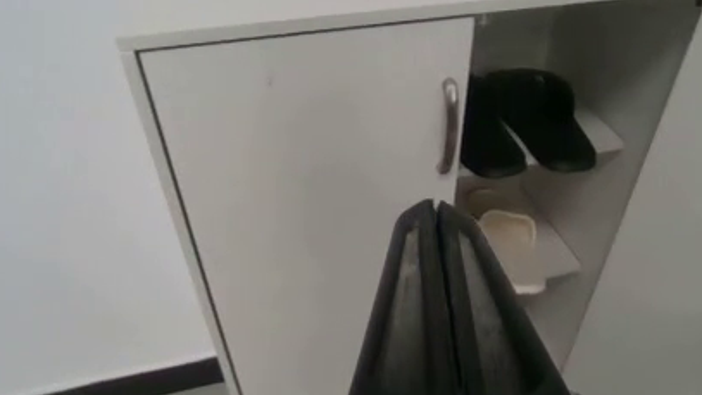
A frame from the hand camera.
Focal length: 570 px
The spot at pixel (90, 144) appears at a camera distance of 65.3 centimetres.
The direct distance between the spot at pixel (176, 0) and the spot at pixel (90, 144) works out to 33.3 centimetres.
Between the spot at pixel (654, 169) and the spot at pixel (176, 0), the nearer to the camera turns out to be the spot at pixel (176, 0).
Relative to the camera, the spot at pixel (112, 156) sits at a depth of 67.0 centimetres.
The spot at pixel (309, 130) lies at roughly 40.0 centimetres from the camera.
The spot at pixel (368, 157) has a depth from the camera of 42.9 centimetres.
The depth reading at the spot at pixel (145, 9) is 36.7 centimetres.
